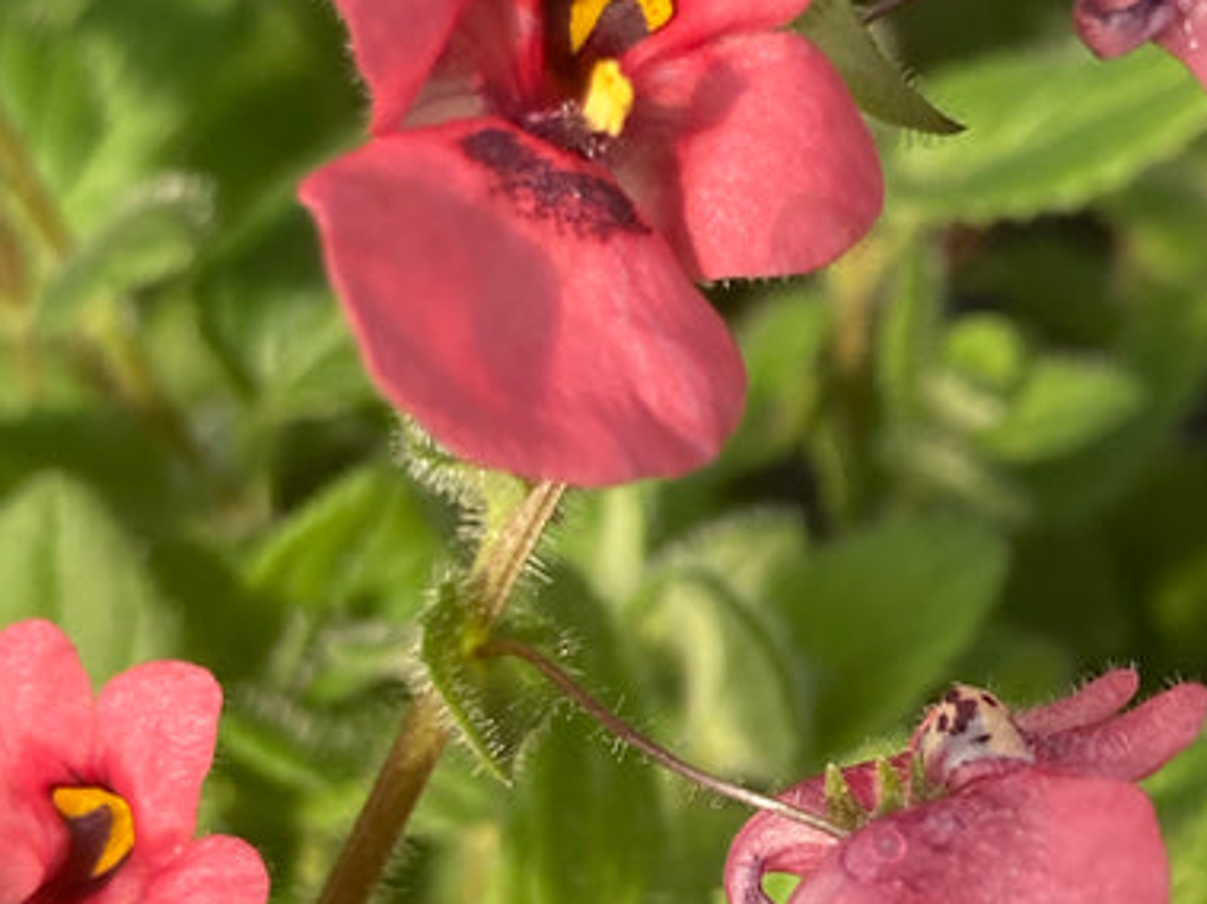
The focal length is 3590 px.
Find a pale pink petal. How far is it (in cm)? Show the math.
Pixel: (523, 307)
Opposite edges: (329, 163), (718, 447)
Size in the image = sqrt((718 - 329)**2 + (447 - 163)**2) = 482 px
Physical size ~ 1.5 cm
Depth = focal length * physical size / size in the image = 3590 * 1.5 / 482 = 11.2 cm
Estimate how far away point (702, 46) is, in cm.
11.9
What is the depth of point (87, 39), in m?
0.206
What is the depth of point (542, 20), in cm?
12.4
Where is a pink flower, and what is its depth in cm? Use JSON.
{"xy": [578, 125], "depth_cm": 11.9}
